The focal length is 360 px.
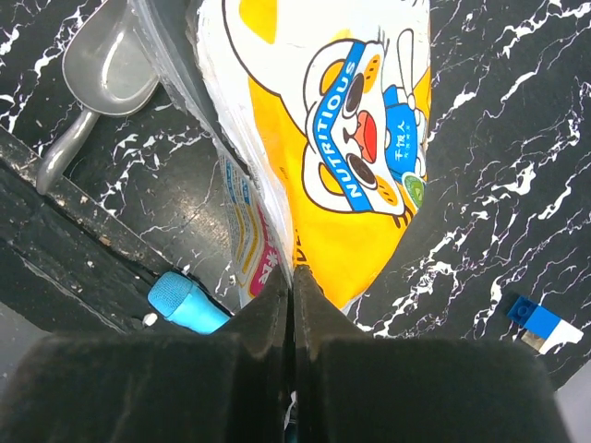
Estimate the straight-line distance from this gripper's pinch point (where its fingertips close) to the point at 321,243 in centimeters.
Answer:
1.9

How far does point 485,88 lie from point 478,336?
304 mm

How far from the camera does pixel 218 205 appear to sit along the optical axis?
39.9cm

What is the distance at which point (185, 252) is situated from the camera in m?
0.41

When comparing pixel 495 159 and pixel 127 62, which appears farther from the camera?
pixel 495 159

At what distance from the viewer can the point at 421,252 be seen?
0.43m

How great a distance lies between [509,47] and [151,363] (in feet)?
1.60

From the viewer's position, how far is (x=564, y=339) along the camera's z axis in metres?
0.44

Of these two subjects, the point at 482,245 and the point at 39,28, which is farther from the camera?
the point at 482,245

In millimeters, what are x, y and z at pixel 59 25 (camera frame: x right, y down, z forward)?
(-231, -196, 350)

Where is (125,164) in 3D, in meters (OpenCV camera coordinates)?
(-0.181, -0.064, 0.381)

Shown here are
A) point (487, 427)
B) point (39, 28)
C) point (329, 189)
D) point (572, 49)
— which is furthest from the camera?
point (572, 49)

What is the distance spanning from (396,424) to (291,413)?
6.7cm

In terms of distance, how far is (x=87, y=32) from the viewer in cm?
32.7

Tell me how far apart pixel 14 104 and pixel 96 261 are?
178mm

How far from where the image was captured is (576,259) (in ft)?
1.50

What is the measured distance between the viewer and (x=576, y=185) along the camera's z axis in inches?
17.17

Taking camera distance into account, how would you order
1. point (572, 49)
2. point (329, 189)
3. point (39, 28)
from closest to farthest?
1. point (329, 189)
2. point (39, 28)
3. point (572, 49)

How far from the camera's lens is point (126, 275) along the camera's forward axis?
408 millimetres

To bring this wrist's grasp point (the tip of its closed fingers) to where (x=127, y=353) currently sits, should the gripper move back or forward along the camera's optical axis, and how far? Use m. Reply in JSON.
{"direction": "back", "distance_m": 0.117}

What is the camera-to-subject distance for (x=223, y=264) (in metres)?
0.41

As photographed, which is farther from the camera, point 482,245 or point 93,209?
point 482,245

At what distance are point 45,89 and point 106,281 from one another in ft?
0.69

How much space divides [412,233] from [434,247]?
34 millimetres

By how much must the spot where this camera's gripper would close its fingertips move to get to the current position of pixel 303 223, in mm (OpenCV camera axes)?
(5, -20, 1)

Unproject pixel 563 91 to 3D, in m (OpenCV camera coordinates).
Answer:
(0.309, -0.154, 0.412)

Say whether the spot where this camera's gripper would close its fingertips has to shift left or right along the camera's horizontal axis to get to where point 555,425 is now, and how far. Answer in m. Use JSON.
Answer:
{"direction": "right", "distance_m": 0.022}
